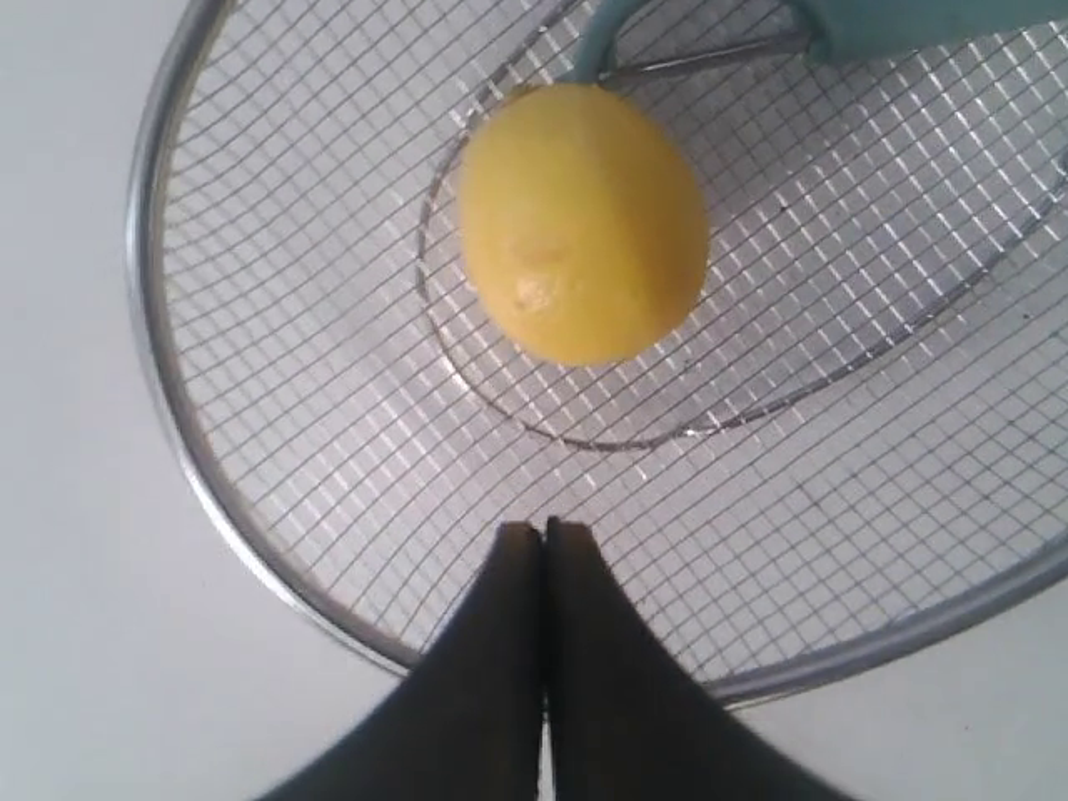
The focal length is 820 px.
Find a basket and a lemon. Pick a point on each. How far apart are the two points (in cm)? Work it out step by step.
Basket: at (142, 319), depth ≈ 16.2 cm
Lemon: at (584, 222), depth ≈ 16.3 cm
Difference across the image ≈ 8.9 cm
Depth difference = 16.3 − 16.2 = 0.1 cm
Total distance = √(difference across the image² + depth difference²) = √(8.9² + 0.1²) = 8.9 cm
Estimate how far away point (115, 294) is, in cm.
23.2
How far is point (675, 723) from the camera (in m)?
0.069
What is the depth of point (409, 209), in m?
0.221
